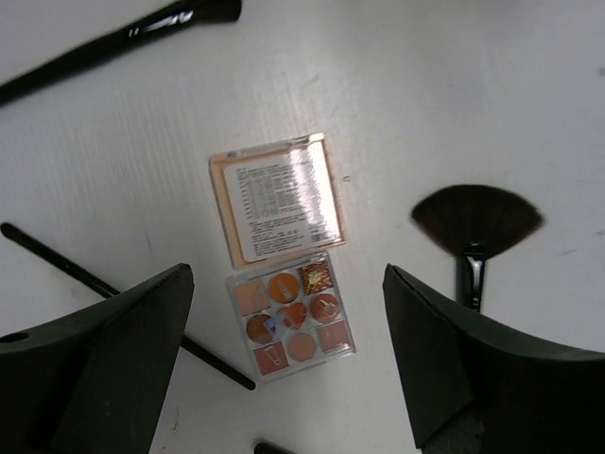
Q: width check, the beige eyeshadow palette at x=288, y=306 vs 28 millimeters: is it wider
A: yes
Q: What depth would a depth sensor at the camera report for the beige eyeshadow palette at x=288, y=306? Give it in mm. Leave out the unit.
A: 236
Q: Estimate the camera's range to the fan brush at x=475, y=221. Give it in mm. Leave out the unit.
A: 238
